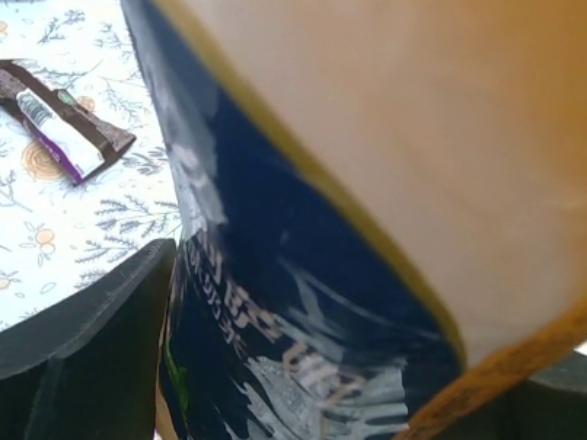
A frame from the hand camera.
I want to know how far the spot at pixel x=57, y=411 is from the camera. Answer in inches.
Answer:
approximately 2.9 in
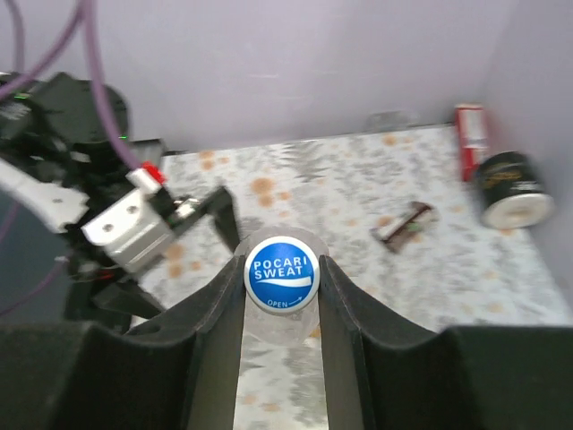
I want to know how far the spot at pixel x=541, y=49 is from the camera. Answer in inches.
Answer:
approximately 23.2 in
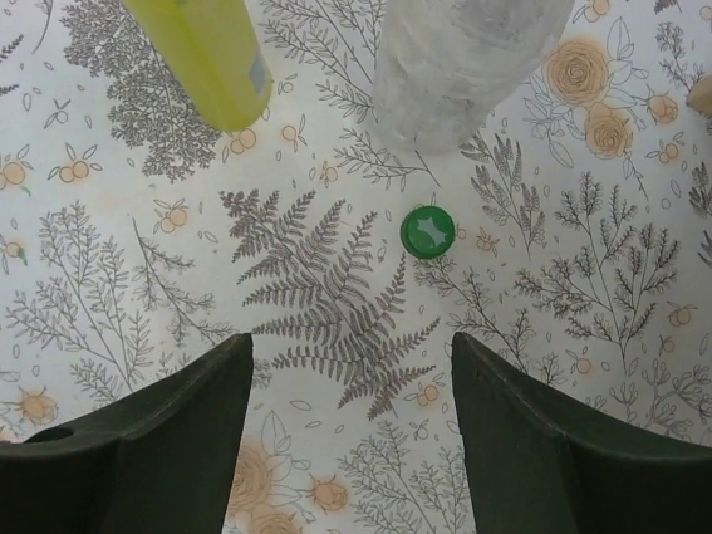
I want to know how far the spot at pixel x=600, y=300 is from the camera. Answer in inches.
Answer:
approximately 11.6 in
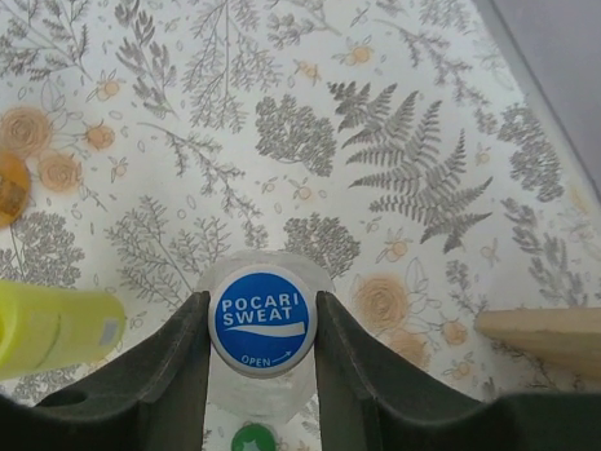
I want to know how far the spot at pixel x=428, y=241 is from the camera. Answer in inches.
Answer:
approximately 15.1 in
